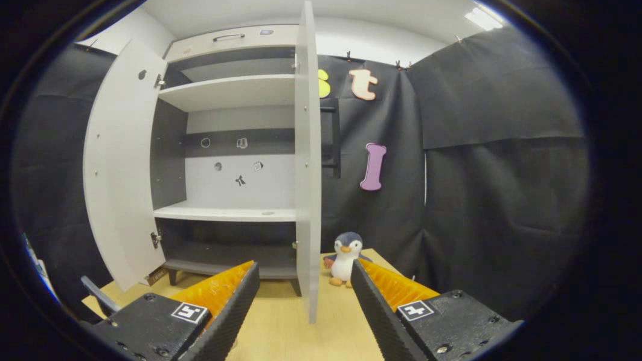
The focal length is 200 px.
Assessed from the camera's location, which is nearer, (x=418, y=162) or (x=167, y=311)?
(x=167, y=311)

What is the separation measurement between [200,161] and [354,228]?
936mm

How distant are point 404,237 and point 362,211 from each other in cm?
38.0

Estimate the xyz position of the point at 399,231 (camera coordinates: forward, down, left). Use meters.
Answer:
(1.133, 0.364, -0.514)

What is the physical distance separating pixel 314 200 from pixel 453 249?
3.482ft

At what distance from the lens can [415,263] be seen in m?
1.135

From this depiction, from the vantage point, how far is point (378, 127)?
105.8 cm

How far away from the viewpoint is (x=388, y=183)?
1.102 metres

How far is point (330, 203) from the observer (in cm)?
107.8

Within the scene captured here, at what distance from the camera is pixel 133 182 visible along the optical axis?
34.6 centimetres

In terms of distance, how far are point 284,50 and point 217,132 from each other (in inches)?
18.95

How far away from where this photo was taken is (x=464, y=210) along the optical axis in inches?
32.17

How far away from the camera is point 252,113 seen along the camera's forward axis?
74.5 centimetres

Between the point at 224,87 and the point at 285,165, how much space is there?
0.441 meters

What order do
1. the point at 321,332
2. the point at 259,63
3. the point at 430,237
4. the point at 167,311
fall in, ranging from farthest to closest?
the point at 430,237 → the point at 259,63 → the point at 321,332 → the point at 167,311

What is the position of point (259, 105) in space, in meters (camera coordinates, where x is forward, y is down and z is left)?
(0.721, -0.361, 0.249)

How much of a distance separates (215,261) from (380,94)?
1.316 metres

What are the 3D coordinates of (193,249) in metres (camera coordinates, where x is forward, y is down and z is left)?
(0.635, 0.332, 0.531)

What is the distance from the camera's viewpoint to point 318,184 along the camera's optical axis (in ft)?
0.868

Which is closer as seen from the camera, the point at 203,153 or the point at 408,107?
the point at 203,153

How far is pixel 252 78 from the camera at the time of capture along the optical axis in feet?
1.518

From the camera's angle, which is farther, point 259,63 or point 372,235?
point 372,235

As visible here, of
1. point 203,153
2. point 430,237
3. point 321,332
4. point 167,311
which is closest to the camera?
point 167,311
